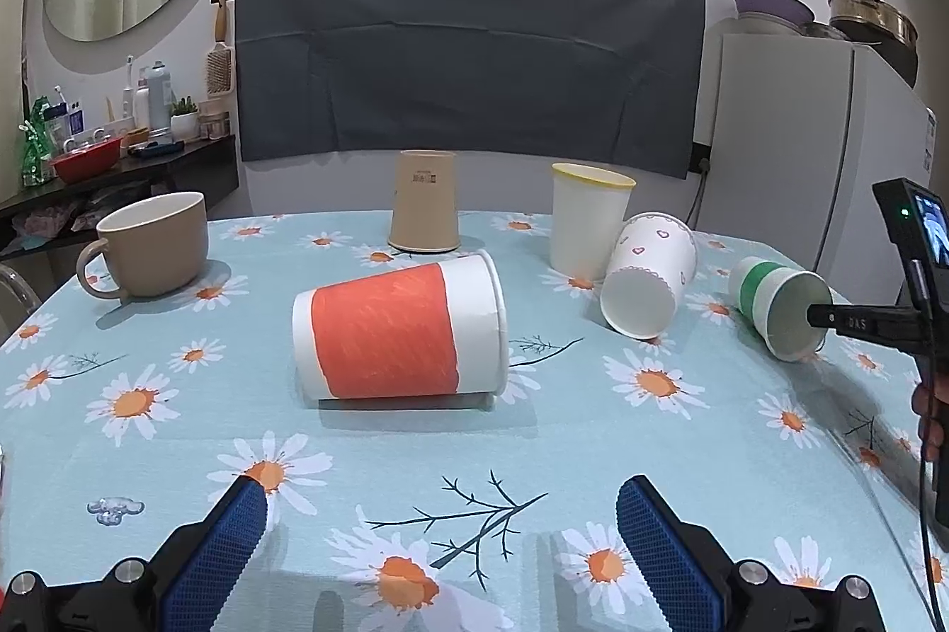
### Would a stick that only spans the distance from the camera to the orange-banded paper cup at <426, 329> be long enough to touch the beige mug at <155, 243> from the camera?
no

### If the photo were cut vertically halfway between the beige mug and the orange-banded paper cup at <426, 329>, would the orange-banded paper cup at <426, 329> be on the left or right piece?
right

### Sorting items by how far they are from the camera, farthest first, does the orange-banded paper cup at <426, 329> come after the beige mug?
yes

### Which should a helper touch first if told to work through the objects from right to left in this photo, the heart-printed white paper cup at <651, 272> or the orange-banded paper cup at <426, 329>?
the heart-printed white paper cup

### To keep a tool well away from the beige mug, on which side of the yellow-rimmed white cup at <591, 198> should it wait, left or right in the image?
right

